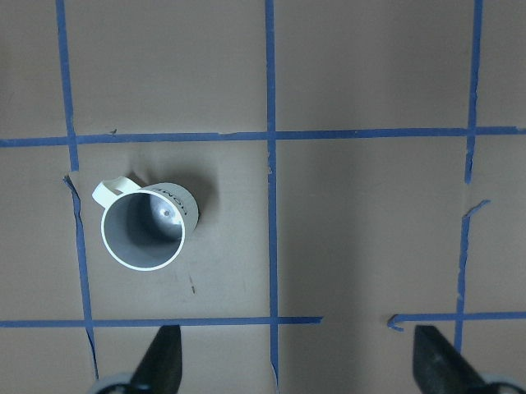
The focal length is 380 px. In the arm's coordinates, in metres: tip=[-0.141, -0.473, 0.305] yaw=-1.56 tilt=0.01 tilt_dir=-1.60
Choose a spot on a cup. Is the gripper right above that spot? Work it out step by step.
Cup: pixel (146, 223)
Spot straight below the gripper: (275, 216)
Gap right in the picture ≈ -0.159 m
Gap up in the picture ≈ -0.005 m
Picture right, in the arm's axes = (cos(yaw), sin(yaw)) = (cos(-1.56), sin(-1.56)) = (0.011, -1.000)
Picture up, in the arm's axes = (-sin(yaw), cos(yaw)) = (1.000, 0.011)
Move = gap right * picture right + gap up * picture up = -0.159 * (0.011, -1.000) + (-0.005) * (1.000, 0.011) = (-0.007, 0.159) m
New position = tip + move = (-0.141, -0.473) + (-0.007, 0.159) = (-0.148, -0.314) m
Distance to move = sqrt((-0.007)^2 + 0.159^2) = 0.159 m
Lined up (within 0.02 m)? 0.159 >= 0.02, so no
